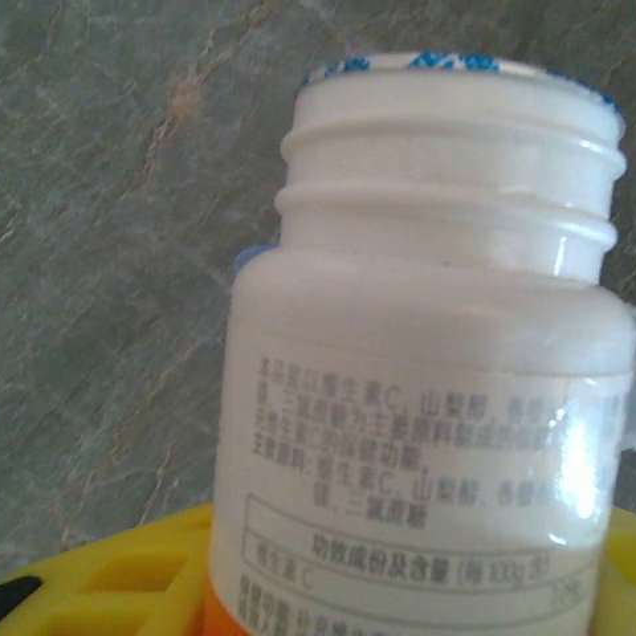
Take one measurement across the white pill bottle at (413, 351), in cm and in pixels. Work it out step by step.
True span ≈ 4.5 cm
Edge pixels: (229, 336), (631, 370)
Apparent span = √((631 - 229)² + (370 - 336)²) = 403 px
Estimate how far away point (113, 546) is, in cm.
6.9
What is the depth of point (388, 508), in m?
0.049
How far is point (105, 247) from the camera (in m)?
0.162
